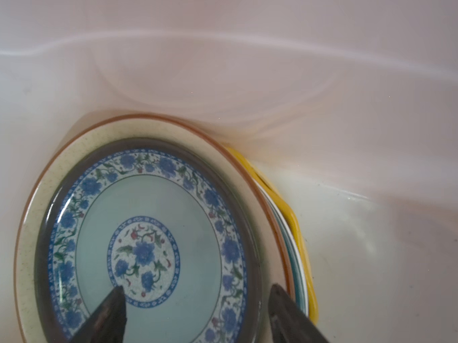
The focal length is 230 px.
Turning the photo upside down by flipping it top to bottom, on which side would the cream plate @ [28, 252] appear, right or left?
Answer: left
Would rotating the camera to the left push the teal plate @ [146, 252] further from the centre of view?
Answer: no
